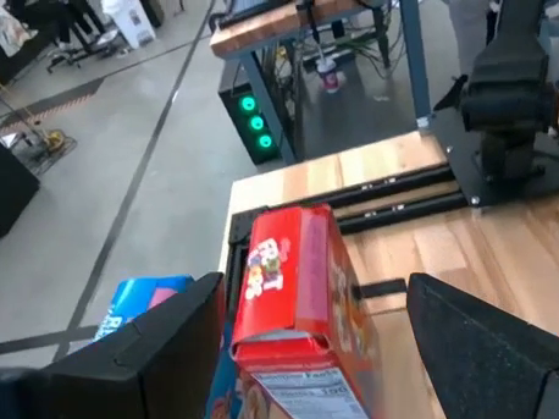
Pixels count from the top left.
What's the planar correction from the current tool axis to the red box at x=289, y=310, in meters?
left 0.009, then down 0.025
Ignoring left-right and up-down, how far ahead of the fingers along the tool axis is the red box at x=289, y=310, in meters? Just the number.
0.030
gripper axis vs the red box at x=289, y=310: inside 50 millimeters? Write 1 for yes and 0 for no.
1
